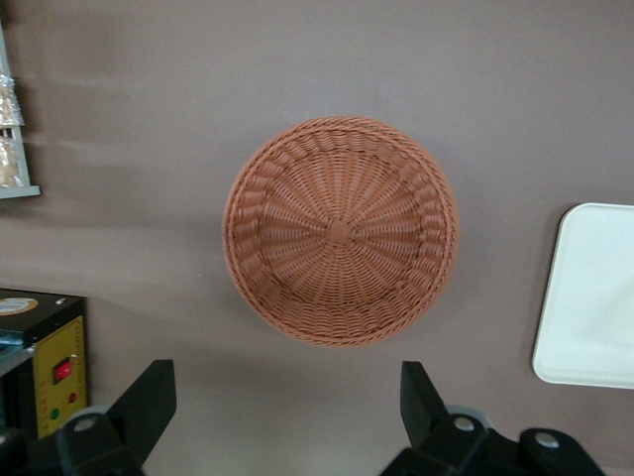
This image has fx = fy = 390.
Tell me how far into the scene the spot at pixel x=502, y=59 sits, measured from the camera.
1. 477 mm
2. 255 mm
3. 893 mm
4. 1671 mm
1. 477 mm
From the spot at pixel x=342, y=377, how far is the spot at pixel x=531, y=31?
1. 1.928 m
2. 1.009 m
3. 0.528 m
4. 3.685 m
3. 0.528 m
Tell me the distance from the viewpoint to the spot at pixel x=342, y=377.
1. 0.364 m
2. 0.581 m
2. 0.581 m
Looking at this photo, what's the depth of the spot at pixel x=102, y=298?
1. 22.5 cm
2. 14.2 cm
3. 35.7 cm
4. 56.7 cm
4. 56.7 cm
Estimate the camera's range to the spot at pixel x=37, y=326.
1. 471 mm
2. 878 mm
1. 471 mm
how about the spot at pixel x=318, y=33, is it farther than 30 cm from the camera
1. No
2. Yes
2. Yes
